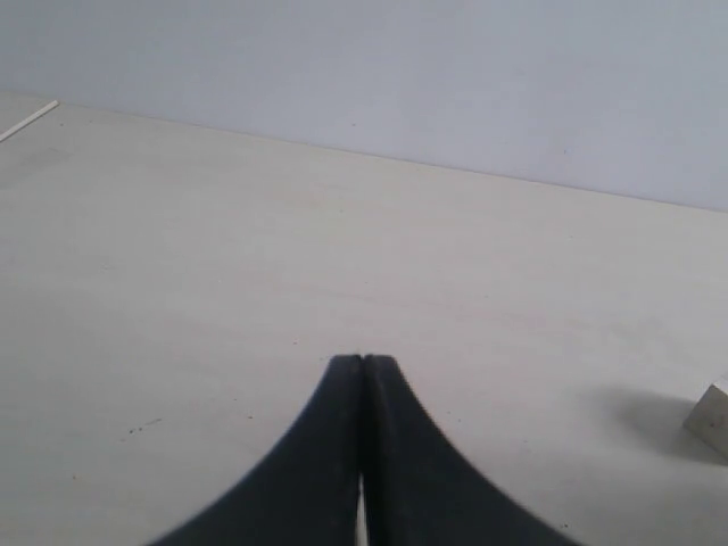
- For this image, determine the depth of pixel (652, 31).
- Approximately 586 millimetres.
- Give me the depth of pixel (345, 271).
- Approximately 472 millimetres.
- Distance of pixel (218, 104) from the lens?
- Approximately 655 millimetres.
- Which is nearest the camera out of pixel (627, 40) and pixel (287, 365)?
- Pixel (287, 365).
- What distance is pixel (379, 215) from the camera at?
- Approximately 561 millimetres.
